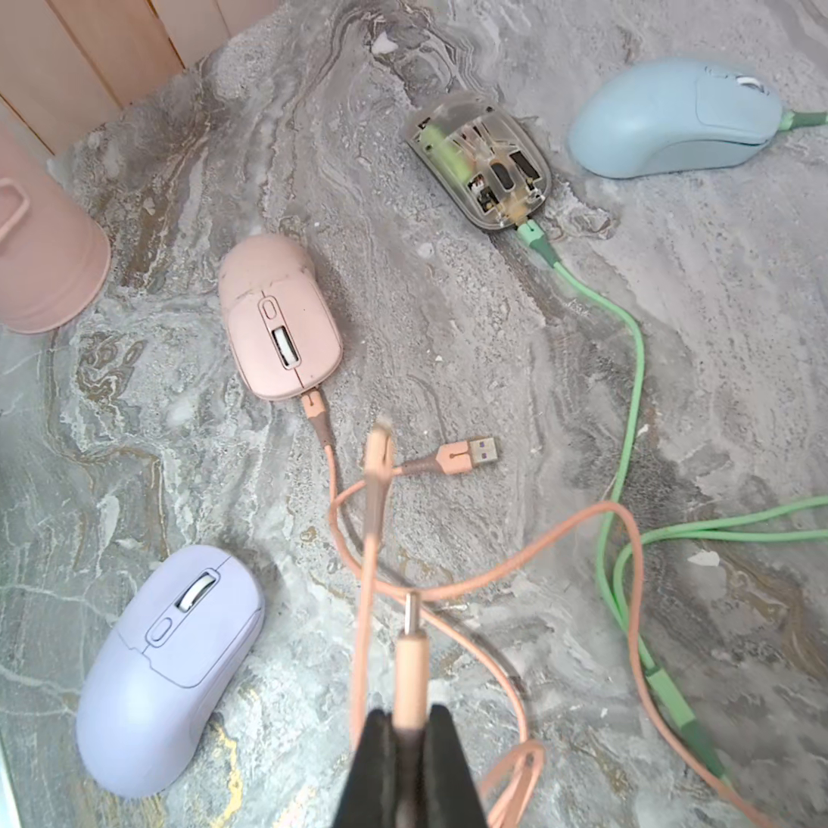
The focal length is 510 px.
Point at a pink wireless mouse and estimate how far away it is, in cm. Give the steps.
Position in the image: (281, 326)
Opposite edges: (227, 332), (323, 299)
Size in the image = sqrt((323 - 227)^2 + (332 - 299)^2) = 102 px
True size ≈ 5.4 cm
Depth = focal length * true size / size in the image = 510 * 5.4 / 102 = 27.0 cm
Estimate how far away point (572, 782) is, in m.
0.212
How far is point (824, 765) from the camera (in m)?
0.200
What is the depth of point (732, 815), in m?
0.200
